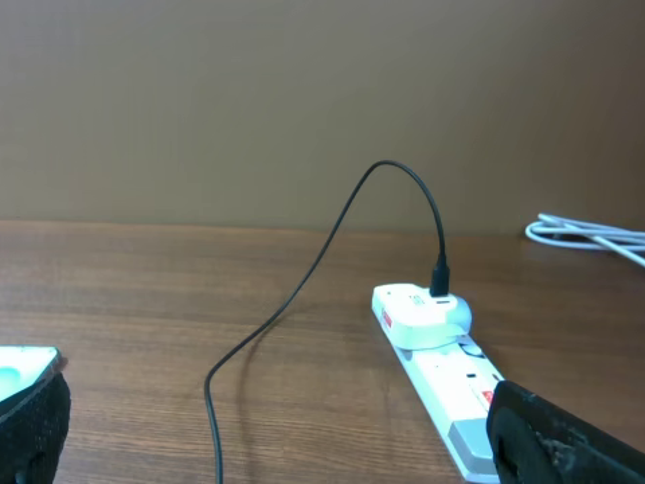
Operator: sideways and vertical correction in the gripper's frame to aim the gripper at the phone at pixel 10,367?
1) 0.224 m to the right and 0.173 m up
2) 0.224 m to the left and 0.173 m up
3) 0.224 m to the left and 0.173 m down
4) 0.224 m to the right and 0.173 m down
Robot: 3)
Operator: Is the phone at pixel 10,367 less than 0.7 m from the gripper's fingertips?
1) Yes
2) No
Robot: 1)
